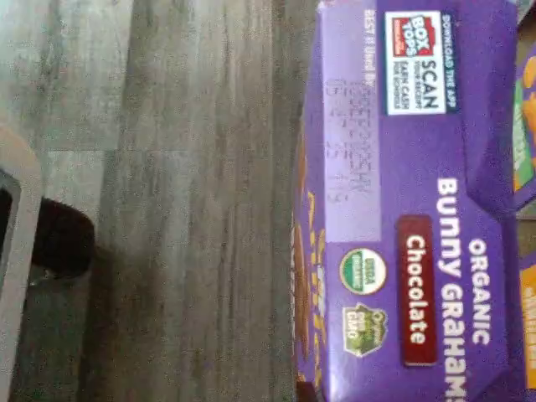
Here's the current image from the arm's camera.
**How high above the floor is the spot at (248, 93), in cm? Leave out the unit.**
0.0

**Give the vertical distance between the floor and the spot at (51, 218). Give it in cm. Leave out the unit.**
16.0

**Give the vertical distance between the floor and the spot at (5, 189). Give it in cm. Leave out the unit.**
28.2

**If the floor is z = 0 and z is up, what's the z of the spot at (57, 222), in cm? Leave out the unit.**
14.9

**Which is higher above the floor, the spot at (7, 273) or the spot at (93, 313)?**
spot at (7, 273)

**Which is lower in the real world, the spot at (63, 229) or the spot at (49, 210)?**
spot at (63, 229)

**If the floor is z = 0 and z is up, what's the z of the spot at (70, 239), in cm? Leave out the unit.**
12.4

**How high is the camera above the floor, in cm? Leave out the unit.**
59.3

